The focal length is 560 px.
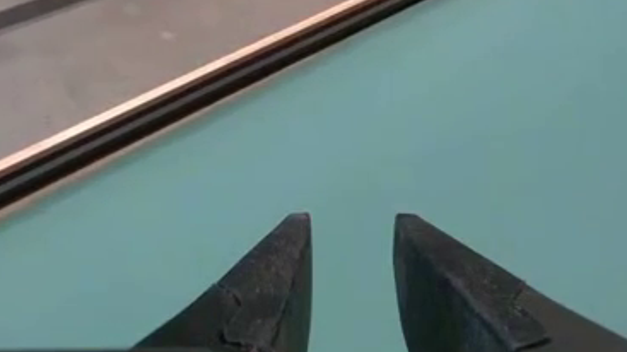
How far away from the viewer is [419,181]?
482mm

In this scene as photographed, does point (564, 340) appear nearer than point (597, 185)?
Yes

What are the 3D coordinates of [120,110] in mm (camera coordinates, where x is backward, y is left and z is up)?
(-472, 167, 57)

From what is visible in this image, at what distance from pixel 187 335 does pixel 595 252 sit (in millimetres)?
478

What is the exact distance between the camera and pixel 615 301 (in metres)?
0.45

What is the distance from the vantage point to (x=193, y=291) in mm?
412

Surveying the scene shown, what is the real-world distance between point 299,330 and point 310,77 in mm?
458

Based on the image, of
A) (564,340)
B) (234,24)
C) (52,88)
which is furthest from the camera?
(234,24)

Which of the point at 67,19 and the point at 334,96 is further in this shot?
the point at 67,19

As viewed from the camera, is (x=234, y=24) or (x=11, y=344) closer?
(x=11, y=344)

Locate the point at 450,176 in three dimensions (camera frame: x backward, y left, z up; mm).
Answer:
(-488, -119, 0)

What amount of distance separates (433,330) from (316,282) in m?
0.34

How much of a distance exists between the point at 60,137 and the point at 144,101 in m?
0.07

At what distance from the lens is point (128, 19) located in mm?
1693

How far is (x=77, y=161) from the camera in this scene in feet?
1.47

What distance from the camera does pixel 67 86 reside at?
1.54m

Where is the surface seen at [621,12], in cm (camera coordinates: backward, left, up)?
(-62.7, -35.3, 18.8)

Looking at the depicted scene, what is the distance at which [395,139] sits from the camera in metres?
0.50

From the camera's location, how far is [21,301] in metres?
0.39

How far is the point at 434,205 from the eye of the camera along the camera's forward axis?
472 mm

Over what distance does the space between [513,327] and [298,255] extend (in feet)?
0.11

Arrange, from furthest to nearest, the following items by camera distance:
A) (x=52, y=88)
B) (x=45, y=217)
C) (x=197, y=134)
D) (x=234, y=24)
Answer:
(x=234, y=24)
(x=52, y=88)
(x=197, y=134)
(x=45, y=217)

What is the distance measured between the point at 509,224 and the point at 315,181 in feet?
0.55
